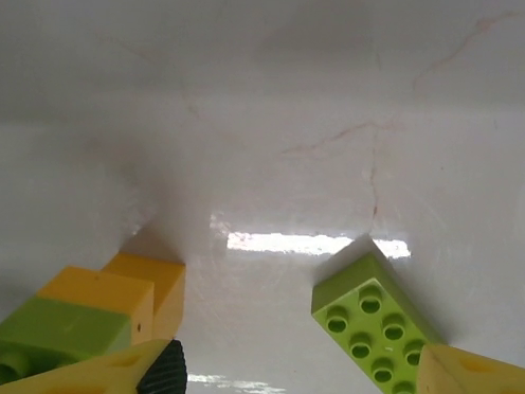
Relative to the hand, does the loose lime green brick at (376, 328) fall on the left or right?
Right
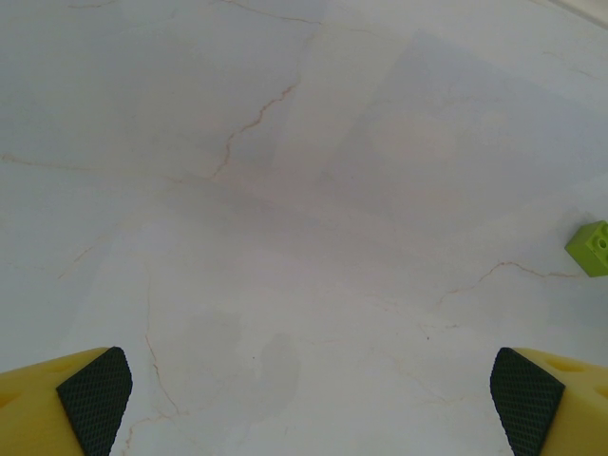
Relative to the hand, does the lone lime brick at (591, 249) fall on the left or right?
Right
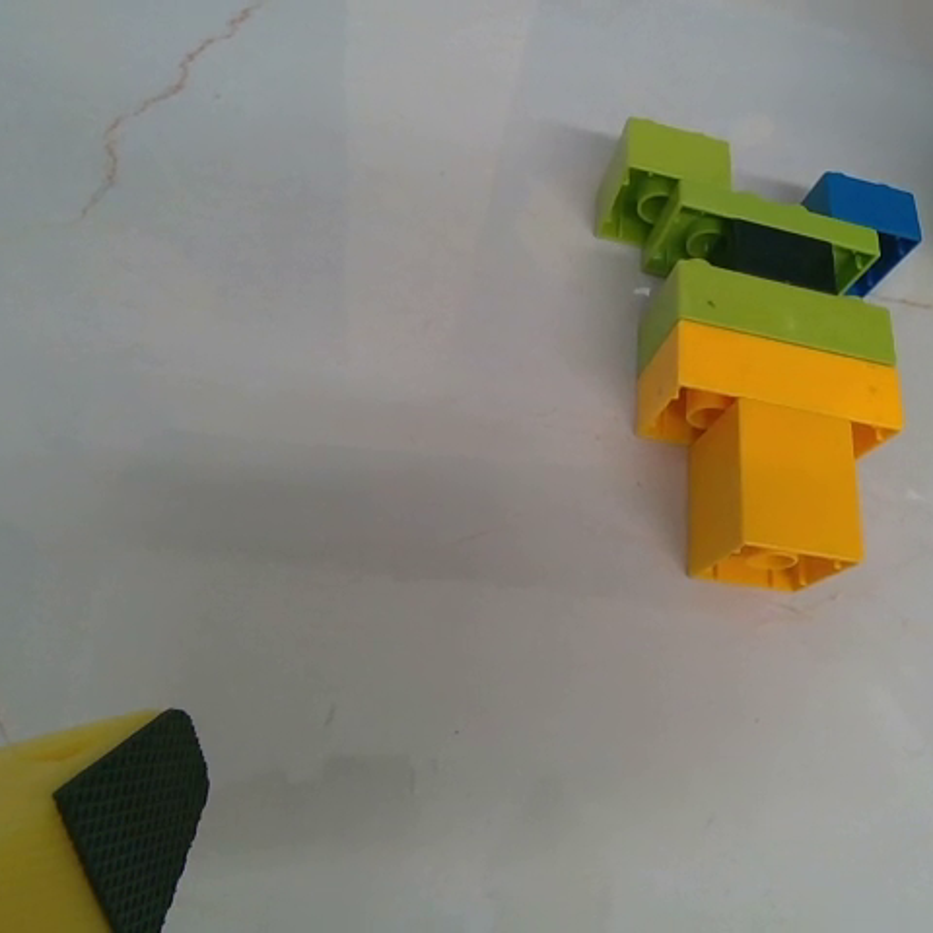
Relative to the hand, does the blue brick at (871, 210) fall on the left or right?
Right
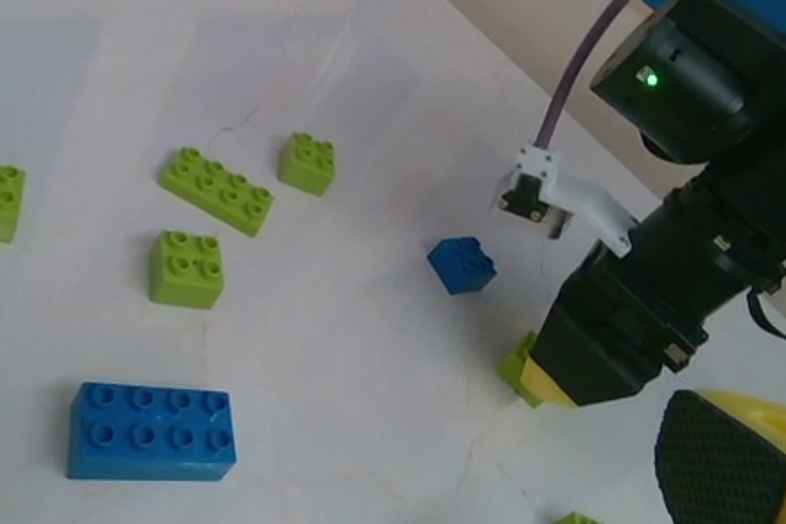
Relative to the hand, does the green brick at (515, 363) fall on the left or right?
Right
